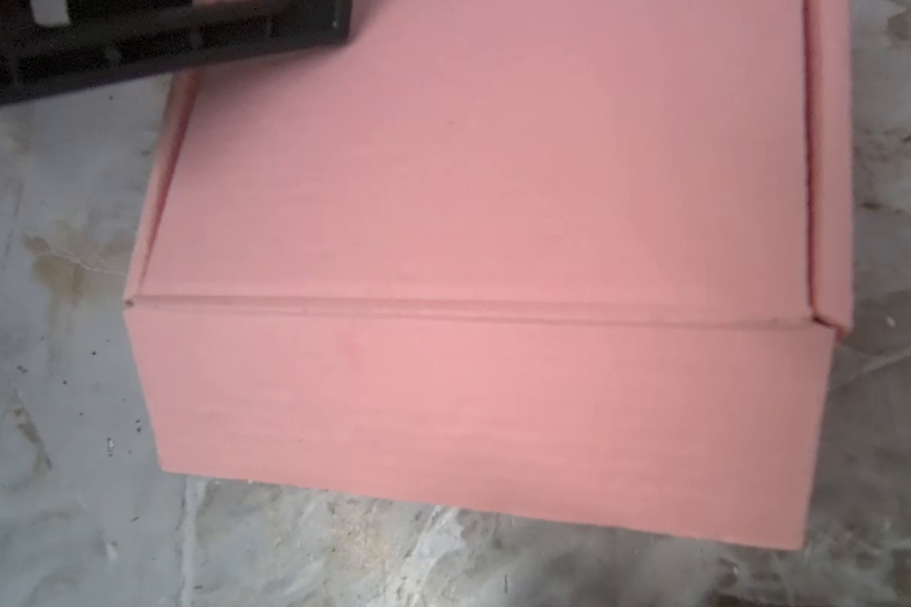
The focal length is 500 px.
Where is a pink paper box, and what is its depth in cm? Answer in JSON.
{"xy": [491, 277], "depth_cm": 9.7}
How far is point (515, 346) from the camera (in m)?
0.095
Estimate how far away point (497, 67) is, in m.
0.106
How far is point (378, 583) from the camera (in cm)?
13.3
